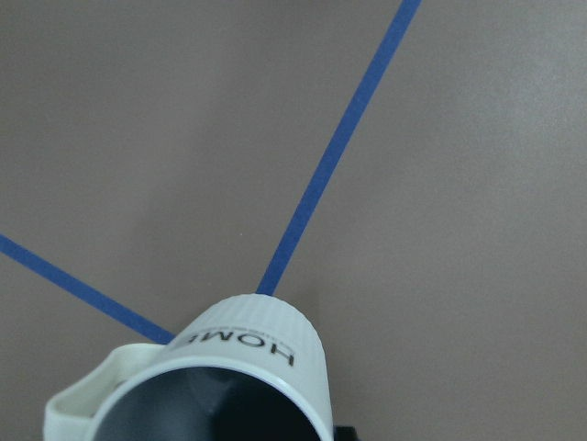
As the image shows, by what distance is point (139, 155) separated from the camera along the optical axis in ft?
0.872

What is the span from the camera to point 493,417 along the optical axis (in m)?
0.247

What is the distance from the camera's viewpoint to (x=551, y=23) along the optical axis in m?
0.247

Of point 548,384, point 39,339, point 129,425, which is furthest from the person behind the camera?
point 39,339

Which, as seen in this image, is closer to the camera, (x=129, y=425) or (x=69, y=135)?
(x=129, y=425)

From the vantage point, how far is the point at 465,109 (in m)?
0.250

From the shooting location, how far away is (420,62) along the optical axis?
0.830 feet

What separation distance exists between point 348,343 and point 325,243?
0.061m

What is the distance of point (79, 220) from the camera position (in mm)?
268

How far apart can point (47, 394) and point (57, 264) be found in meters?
0.083

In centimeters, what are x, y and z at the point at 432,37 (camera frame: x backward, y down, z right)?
(-25.2, -10.8, 8.2)

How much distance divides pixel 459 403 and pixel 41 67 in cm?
33.1

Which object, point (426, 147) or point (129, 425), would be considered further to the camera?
point (426, 147)

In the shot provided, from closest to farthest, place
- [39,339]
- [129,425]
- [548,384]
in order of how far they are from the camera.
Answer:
[129,425] < [548,384] < [39,339]

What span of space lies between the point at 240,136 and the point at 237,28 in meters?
0.067

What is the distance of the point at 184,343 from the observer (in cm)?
14.1

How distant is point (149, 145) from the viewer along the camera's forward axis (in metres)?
0.265

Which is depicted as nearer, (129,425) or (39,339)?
(129,425)

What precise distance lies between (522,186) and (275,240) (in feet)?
0.487

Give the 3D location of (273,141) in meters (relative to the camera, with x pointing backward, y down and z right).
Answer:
(-0.259, -0.048, -0.013)

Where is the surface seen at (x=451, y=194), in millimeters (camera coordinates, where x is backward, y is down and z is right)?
(-250, -15, 93)

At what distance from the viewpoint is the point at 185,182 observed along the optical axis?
0.263 metres

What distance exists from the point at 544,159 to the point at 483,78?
0.059 metres
